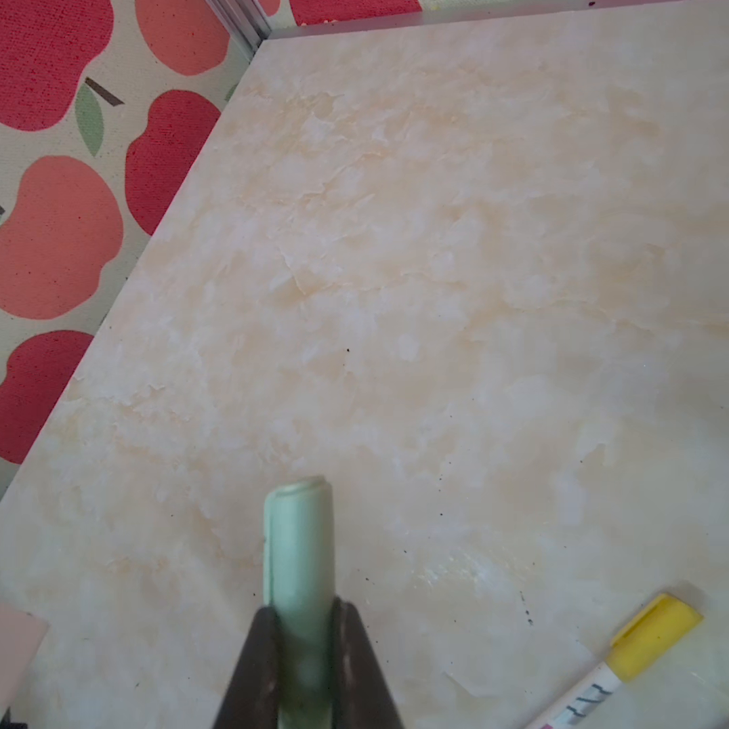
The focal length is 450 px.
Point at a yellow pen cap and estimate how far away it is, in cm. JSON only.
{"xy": [669, 616], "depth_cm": 19.5}
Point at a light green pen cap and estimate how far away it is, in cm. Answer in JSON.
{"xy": [299, 505], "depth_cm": 8.8}
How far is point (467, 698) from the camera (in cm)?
23.2
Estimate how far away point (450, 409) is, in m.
0.287
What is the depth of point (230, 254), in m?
0.462
